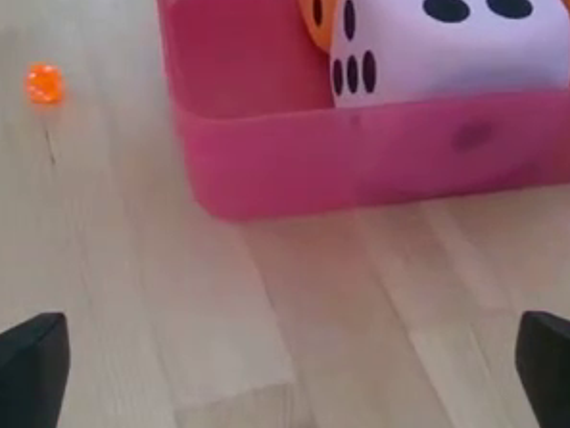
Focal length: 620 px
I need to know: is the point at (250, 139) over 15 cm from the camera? yes
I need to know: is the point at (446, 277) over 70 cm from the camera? no
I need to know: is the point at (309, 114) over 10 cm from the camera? yes
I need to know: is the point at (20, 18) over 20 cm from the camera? yes
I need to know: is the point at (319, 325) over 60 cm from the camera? no
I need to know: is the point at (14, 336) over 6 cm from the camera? yes
